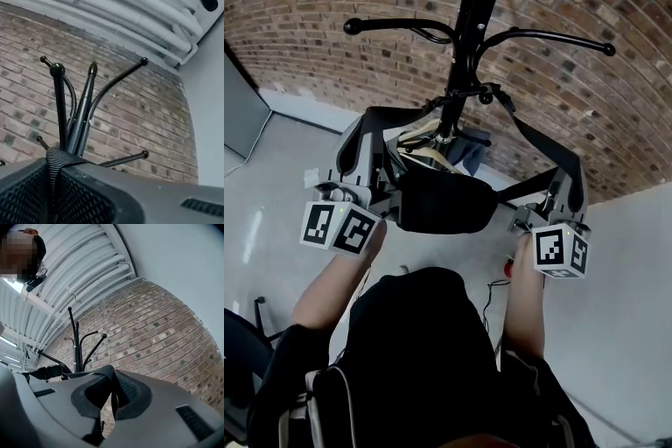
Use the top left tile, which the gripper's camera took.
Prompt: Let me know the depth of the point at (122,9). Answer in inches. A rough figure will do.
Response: 38 in

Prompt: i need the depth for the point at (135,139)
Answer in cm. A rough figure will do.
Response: 84 cm

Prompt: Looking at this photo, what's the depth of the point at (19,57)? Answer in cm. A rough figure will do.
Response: 67 cm

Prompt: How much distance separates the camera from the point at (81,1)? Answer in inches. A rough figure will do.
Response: 35 in

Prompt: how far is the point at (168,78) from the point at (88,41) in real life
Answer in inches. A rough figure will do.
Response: 31 in

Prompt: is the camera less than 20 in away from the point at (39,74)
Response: Nope

